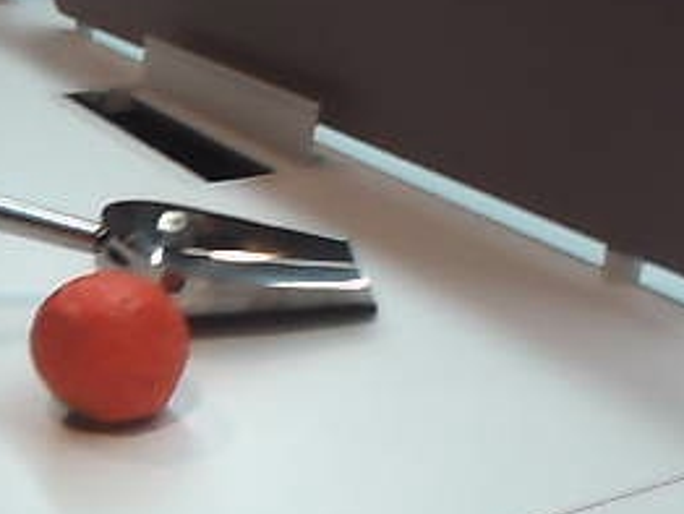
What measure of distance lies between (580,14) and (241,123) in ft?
1.34

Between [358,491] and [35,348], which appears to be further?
[35,348]

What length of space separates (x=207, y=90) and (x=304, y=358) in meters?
0.52

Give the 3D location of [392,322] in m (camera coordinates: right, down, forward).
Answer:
(0.029, 0.038, 0.686)

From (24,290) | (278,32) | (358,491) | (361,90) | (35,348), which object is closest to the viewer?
(358,491)

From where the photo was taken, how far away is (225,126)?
42.77 inches

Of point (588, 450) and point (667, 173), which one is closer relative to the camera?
point (588, 450)

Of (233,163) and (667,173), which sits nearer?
(667,173)

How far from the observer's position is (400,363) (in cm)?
63.2

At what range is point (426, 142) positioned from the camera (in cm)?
86.5

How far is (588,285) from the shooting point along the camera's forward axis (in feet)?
2.44

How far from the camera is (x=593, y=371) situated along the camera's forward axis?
0.63 m

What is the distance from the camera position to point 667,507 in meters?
0.51

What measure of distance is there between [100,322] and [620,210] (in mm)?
338

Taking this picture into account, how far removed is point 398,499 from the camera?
1.651ft

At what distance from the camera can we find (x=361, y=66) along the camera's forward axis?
917mm

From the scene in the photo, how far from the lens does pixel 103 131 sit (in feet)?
3.54

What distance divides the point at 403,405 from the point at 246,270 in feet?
0.43

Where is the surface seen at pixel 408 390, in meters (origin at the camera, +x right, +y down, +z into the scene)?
(0.034, 0.067, 0.602)

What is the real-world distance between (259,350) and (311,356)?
2.9 cm

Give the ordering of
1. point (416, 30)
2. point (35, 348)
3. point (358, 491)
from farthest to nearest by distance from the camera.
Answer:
1. point (416, 30)
2. point (35, 348)
3. point (358, 491)

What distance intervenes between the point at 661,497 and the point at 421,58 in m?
0.42

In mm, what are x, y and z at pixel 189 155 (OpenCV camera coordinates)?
(-129, -85, 1004)
